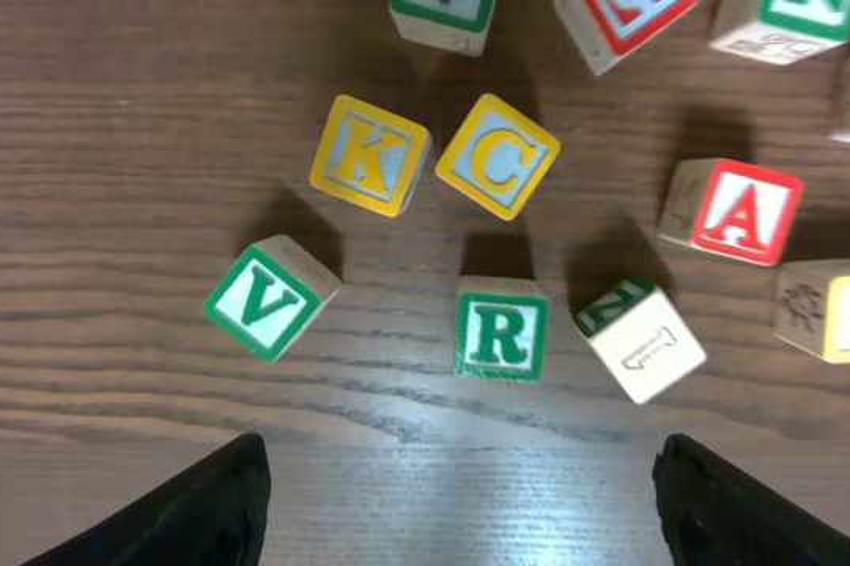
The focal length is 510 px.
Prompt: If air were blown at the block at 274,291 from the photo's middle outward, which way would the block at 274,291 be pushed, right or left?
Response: left

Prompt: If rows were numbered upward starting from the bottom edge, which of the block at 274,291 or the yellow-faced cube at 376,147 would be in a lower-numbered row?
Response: the block

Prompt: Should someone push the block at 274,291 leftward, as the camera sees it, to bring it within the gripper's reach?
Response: no

